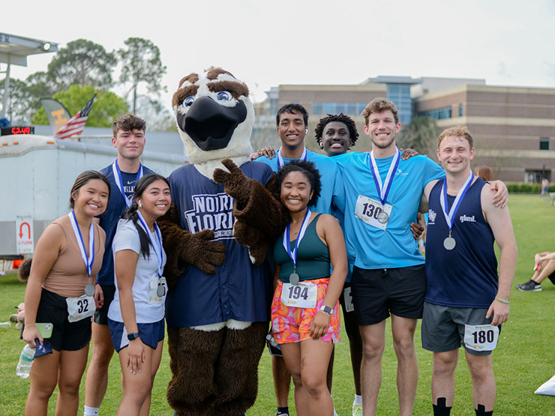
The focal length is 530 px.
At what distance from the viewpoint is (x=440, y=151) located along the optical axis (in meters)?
3.52

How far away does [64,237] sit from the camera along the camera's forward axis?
309cm

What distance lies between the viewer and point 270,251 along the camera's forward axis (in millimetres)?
3467

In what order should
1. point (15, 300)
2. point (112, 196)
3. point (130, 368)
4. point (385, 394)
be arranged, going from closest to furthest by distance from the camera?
point (130, 368) → point (112, 196) → point (385, 394) → point (15, 300)

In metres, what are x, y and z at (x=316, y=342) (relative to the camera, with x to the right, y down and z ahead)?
(0.24, 0.81, 3.16)

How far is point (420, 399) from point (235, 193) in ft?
8.50

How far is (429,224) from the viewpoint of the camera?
3534 mm

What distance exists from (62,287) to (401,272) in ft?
7.14

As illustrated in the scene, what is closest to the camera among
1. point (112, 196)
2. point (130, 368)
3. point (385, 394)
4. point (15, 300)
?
point (130, 368)

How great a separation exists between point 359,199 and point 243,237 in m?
0.98

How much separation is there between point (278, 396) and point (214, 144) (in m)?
1.96

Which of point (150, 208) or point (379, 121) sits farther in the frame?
point (379, 121)

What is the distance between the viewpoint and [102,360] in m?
3.75

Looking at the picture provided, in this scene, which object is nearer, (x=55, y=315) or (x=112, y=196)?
(x=55, y=315)

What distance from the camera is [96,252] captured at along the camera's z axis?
3.21m

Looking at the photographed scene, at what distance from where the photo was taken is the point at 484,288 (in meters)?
3.34

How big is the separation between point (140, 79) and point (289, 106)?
43.8 m

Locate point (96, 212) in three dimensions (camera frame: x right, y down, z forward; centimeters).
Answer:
(-110, 3, 321)

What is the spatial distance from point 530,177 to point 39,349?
63.1m

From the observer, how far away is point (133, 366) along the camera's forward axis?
301 cm

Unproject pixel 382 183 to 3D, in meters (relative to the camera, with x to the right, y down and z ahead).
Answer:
(0.74, -0.18, 3.73)

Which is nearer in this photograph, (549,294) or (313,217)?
(313,217)

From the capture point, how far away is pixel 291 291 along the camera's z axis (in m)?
3.22
